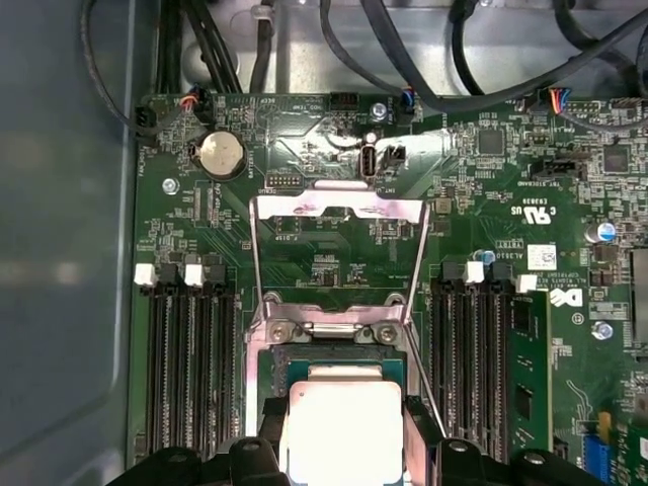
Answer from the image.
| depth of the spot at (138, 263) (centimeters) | 16.2 |
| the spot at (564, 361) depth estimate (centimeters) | 17.7 |
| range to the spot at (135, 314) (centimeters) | 17.6 |
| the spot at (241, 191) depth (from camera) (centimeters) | 18.2 |
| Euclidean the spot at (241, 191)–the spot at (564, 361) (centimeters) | 16.4 |
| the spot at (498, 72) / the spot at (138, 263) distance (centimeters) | 19.2 |
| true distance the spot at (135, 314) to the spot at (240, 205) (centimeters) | 6.7 |
